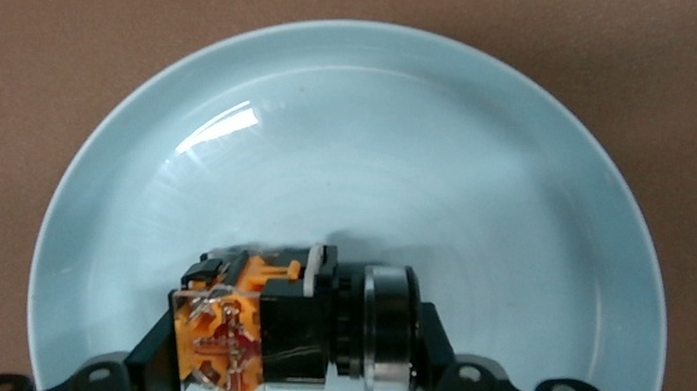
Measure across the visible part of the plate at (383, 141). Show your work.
Physical size ≈ 16.8 cm
Opposite edges: (54, 194), (649, 236)
Size in the image = √((649 - 54)² + (236 - 194)²) = 596 px
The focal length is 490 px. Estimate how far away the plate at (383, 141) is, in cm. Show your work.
Depth = focal length · physical size / size in the image = 490 · 16.8 / 596 = 13.8 cm
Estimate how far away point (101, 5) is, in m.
0.151
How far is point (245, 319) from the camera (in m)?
0.125
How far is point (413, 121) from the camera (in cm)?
14.4
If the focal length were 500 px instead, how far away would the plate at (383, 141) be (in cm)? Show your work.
Depth = focal length · physical size / size in the image = 500 · 16.8 / 596 = 14.1 cm
